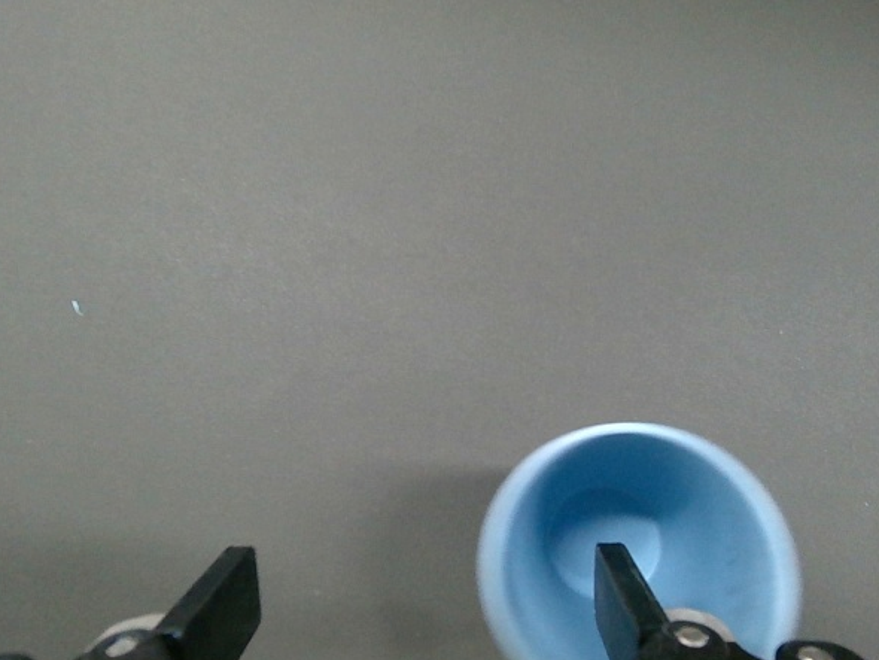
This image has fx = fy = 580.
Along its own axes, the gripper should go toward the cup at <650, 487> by 8.2 centimetres right and 0.9 centimetres up.
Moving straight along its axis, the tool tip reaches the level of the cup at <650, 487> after 6.1 centimetres.
